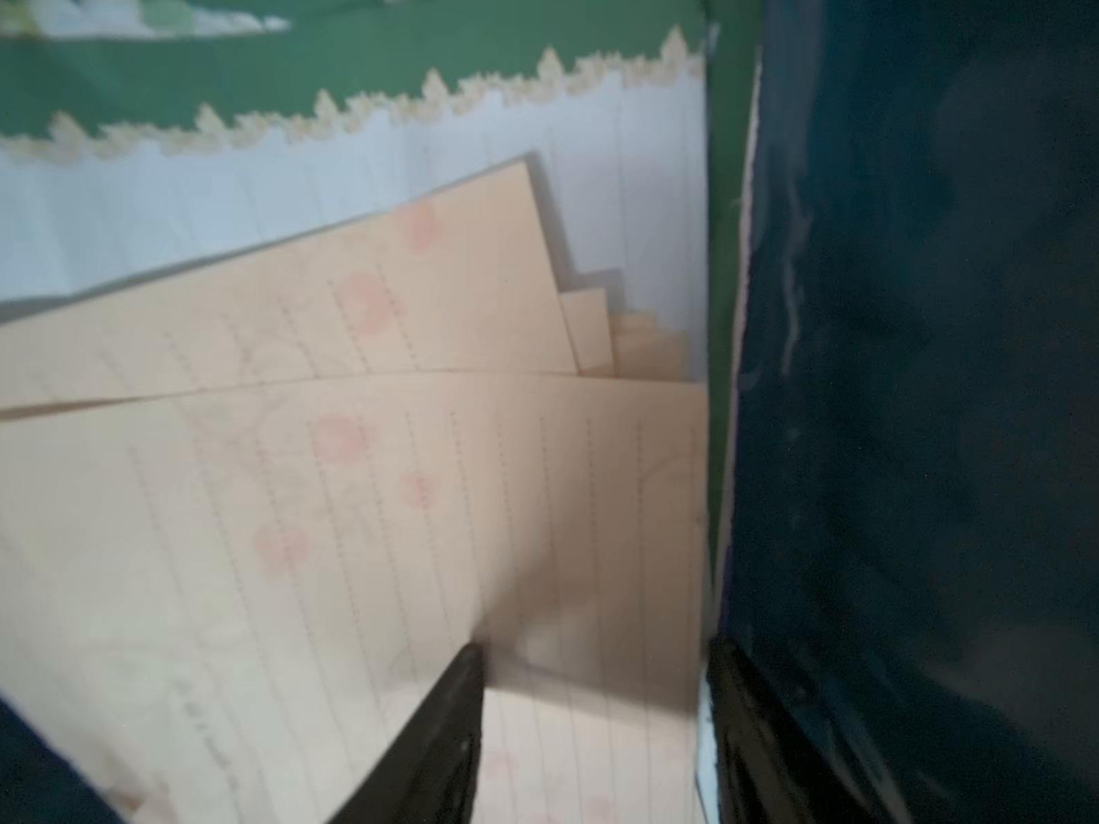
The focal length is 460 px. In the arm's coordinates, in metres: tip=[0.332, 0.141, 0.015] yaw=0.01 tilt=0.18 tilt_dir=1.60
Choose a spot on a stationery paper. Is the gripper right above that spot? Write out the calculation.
Stationery paper: at (327, 498)
Spot straight below the gripper: (606, 655)
Offset right in the image ≈ -0.054 m
Offset up in the image ≈ 0.036 m
Image right, in the arm's axes = (cos(yaw), sin(yaw)) = (cos(0.01), sin(0.01)) = (1.000, 0.010)
Image up, in the arm's axes = (-sin(yaw), cos(yaw)) = (-0.010, 1.000)
Move = offset right × image right + offset up × image up = -0.054 × (1.000, 0.010) + 0.036 × (-0.010, 1.000) = (-0.054, 0.035) m
Target = tip + move = (0.332, 0.141) + (-0.054, 0.035) = (0.278, 0.176) m
Length of the move = √((-0.054)² + 0.035²) = 0.064 m
Lined up (within 0.02 m)? 0.064 ≥ 0.02, so no
